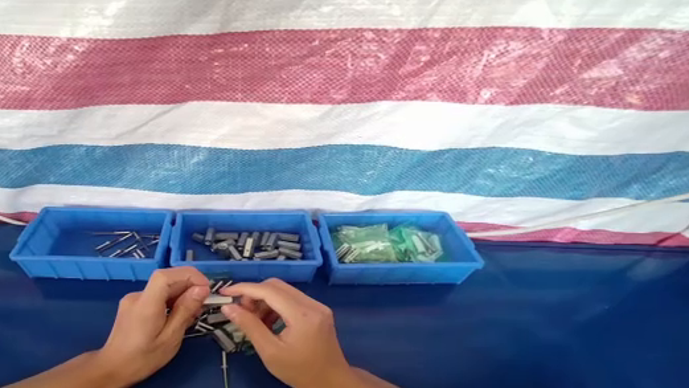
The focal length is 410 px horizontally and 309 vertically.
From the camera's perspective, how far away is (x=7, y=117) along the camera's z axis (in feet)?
0.98

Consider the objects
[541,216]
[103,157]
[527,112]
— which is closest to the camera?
[103,157]

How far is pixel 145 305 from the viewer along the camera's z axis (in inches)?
10.42

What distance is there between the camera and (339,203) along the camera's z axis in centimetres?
46.4

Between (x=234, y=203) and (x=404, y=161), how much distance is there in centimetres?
18.0

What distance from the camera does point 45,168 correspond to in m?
0.36

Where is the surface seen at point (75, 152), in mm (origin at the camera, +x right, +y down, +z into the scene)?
(-258, -56, 354)

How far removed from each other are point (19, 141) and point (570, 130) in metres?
0.49

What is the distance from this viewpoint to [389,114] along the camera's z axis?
393 mm

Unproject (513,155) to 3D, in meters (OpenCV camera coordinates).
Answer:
(0.149, -0.045, 0.447)

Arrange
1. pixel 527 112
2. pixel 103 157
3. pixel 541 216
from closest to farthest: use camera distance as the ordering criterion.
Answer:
pixel 103 157
pixel 527 112
pixel 541 216

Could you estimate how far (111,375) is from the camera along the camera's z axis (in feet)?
0.87

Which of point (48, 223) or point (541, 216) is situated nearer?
point (48, 223)

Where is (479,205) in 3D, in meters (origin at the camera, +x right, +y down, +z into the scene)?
(0.137, 0.018, 0.499)

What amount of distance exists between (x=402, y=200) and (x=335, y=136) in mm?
138

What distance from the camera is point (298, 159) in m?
0.41

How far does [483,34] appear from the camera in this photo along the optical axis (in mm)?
348

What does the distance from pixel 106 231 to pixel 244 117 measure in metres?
0.25

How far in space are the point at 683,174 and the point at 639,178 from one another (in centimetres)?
4.0

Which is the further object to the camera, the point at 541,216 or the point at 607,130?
the point at 541,216

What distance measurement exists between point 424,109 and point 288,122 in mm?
117

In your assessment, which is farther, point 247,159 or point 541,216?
point 541,216

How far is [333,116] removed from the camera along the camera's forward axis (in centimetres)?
37.4
